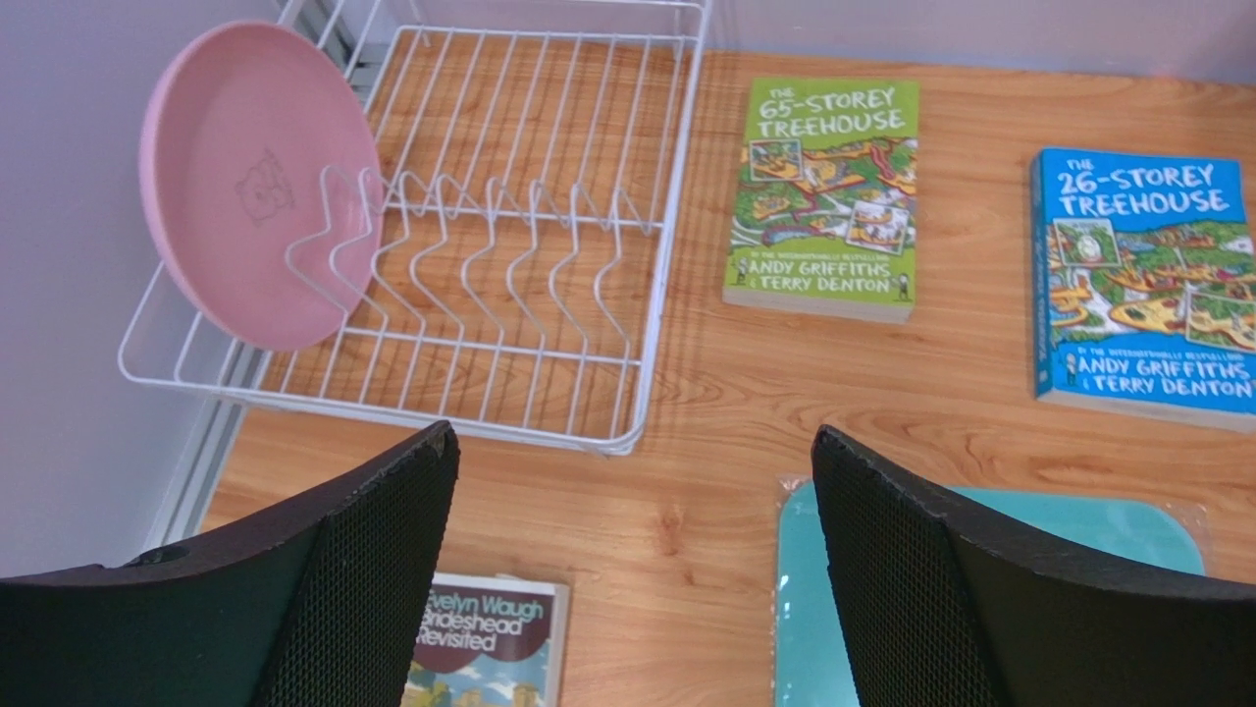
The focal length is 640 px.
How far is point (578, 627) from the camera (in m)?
0.396
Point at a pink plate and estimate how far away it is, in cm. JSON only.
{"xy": [255, 119], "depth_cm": 39.2}
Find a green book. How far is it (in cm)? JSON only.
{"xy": [821, 244], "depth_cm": 45.6}
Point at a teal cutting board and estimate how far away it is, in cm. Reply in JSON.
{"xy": [1119, 526], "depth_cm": 39.3}
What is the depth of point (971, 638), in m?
0.077
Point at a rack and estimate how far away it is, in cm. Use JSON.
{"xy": [530, 119], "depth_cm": 55.0}
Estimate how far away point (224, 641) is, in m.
0.065
